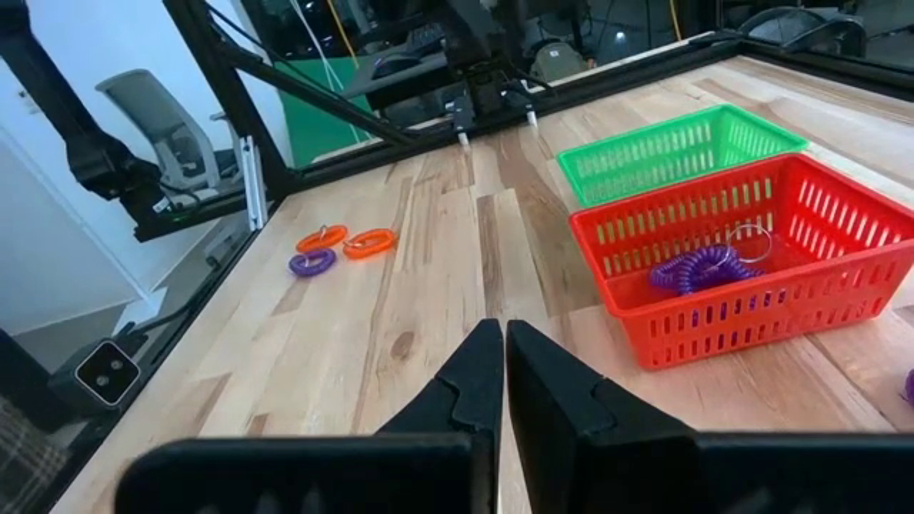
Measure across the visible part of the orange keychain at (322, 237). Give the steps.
True span ~ 6.3 cm
Edge pixels: (297, 250), (344, 227)
Span in the image = sqrt((344 - 297)**2 + (250 - 227)**2) = 52 px
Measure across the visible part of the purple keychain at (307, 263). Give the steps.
True span ~ 5.2 cm
Edge pixels: (290, 268), (335, 257)
Span in the image = sqrt((335 - 290)**2 + (268 - 257)**2) = 46 px
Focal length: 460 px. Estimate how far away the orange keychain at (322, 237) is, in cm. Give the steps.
Distance from the camera = focal length * true span / span in the image = 460 * 6.3 / 52 = 55.7 cm
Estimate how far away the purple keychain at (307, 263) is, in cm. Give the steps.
Distance from the camera = focal length * true span / span in the image = 460 * 5.2 / 46 = 52.0 cm
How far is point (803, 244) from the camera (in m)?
0.300
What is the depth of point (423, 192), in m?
0.598
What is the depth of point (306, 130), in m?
2.510
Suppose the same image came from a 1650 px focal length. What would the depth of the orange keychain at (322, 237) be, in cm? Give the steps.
Distance from the camera = focal length * true span / span in the image = 1650 * 6.3 / 52 = 199.9 cm
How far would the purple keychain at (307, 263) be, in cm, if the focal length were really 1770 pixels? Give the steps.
Distance from the camera = focal length * true span / span in the image = 1770 * 5.2 / 46 = 200.1 cm
